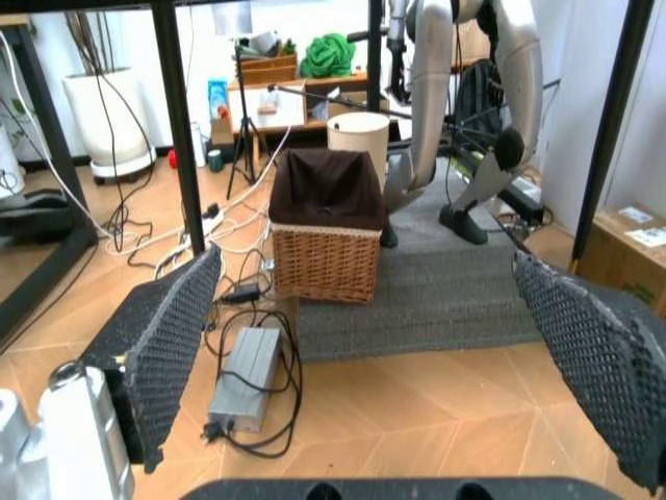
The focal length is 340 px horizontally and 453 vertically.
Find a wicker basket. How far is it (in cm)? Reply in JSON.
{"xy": [325, 263], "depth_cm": 95.9}
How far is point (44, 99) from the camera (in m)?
1.348
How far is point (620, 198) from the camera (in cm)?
120.9
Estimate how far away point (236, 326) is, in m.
1.143
